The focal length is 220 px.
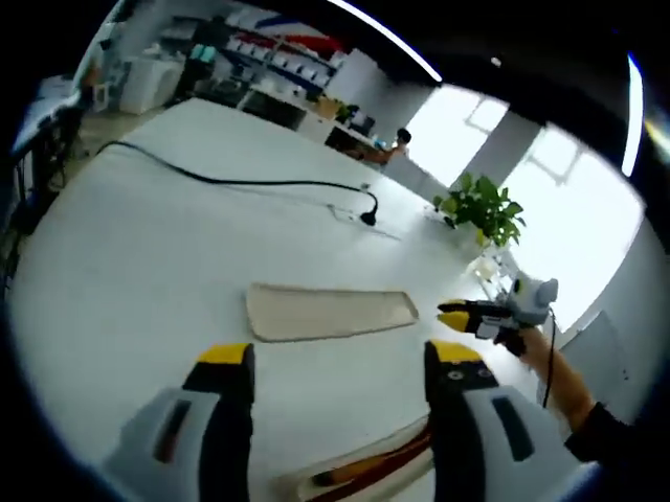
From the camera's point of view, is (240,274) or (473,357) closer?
(473,357)

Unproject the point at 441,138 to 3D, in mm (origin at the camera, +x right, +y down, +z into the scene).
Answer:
(1653, -1807, 3038)

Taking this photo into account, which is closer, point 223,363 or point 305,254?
point 223,363

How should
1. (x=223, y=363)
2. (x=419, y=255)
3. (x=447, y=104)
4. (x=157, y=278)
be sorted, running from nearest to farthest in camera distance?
1. (x=223, y=363)
2. (x=157, y=278)
3. (x=419, y=255)
4. (x=447, y=104)

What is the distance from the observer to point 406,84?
12.573 feet

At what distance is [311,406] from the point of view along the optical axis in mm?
136

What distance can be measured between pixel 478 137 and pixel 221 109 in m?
3.29

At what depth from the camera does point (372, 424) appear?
0.14m

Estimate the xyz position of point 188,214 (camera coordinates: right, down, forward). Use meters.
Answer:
(-0.173, -0.037, 0.203)

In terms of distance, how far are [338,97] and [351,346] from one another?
513.1cm

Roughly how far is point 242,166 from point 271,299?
0.27 m

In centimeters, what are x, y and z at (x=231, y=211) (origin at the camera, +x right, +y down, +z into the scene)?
(-13.9, -4.5, 25.1)

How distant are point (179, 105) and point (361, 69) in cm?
490.7

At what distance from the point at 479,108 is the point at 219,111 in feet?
12.01

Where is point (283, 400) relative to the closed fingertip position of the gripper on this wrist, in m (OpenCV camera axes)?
(-0.041, 0.063, 0.005)

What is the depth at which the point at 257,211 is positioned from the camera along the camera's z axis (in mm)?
280

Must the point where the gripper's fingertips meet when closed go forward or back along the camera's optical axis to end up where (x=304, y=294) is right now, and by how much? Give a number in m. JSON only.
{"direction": "forward", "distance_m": 0.098}

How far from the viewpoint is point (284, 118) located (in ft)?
9.96

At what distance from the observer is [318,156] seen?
677 mm

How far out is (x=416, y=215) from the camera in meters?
0.81

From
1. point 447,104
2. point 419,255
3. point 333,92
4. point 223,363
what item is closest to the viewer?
point 223,363

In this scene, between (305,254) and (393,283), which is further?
(393,283)

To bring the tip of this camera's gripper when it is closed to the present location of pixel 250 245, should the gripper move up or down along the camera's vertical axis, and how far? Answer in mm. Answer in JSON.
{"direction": "up", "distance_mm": 53}

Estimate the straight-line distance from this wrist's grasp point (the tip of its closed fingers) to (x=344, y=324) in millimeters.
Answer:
102

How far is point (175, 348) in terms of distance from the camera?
109 millimetres

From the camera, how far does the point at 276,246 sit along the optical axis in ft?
0.83

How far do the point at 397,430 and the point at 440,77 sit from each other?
452.3 cm
